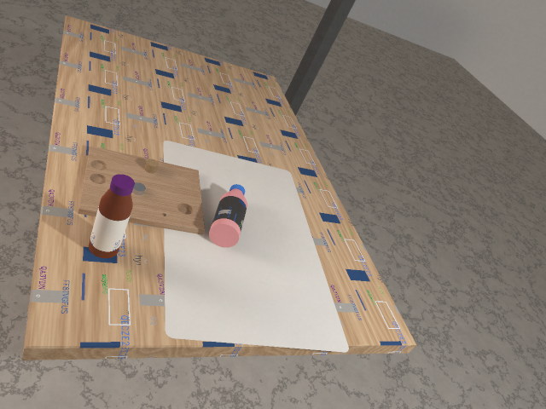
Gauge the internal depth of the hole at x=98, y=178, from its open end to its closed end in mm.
6
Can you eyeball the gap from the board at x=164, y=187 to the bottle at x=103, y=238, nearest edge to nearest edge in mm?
41
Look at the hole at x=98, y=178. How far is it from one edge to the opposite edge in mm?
27
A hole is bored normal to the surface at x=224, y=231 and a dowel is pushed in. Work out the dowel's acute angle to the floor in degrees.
0
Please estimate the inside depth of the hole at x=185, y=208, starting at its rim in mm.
9
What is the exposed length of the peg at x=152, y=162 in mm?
16
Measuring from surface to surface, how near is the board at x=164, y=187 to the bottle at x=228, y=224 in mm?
10
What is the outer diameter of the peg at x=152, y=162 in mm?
22
